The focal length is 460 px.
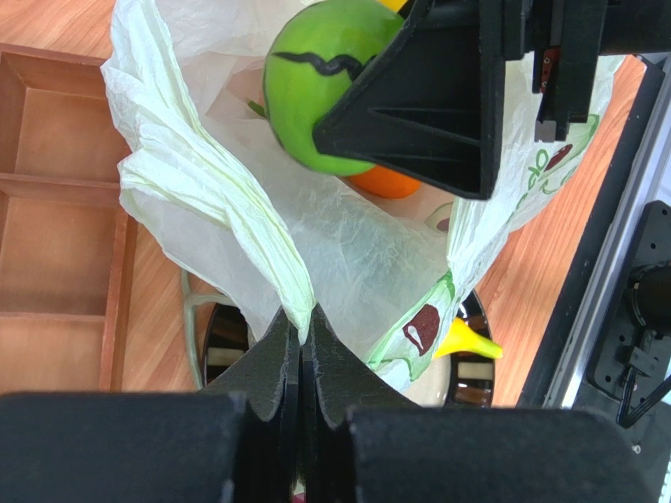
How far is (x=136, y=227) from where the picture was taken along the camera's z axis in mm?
320

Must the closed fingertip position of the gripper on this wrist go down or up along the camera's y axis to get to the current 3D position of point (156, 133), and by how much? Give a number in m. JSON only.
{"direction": "up", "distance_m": 0.053}

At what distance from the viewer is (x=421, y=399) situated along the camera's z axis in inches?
14.07

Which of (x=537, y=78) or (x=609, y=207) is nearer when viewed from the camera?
(x=537, y=78)

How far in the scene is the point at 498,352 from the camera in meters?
0.346

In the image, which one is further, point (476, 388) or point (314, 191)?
point (476, 388)

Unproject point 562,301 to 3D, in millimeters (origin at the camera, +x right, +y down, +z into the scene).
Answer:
(209, 46, 432)

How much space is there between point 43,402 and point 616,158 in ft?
1.834

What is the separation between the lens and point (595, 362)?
41.5cm

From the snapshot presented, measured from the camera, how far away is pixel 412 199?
11.77 inches

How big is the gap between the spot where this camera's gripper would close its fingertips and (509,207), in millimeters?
105

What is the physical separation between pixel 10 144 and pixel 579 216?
481 mm

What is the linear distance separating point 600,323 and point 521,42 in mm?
383

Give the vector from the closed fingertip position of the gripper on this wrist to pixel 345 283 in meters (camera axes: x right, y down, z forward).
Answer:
(0.015, -0.006, 0.048)

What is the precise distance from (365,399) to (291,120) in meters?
0.151

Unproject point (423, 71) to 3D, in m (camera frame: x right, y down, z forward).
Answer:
(0.029, -0.059, 0.152)

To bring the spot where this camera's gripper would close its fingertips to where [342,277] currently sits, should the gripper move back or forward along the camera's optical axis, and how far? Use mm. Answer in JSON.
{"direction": "forward", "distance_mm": 51}

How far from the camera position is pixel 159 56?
127 mm

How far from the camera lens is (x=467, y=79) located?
14.8 centimetres

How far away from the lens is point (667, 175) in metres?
0.488

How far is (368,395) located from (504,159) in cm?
14.1

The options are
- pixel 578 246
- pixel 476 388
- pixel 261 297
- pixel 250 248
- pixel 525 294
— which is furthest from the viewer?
pixel 578 246

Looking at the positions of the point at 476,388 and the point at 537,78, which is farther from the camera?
the point at 476,388

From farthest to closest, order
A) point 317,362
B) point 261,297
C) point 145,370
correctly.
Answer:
point 145,370, point 261,297, point 317,362

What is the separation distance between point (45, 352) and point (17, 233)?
0.085 meters

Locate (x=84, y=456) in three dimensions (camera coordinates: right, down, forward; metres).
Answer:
(-0.018, 0.014, 0.030)

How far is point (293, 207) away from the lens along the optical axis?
0.742 feet
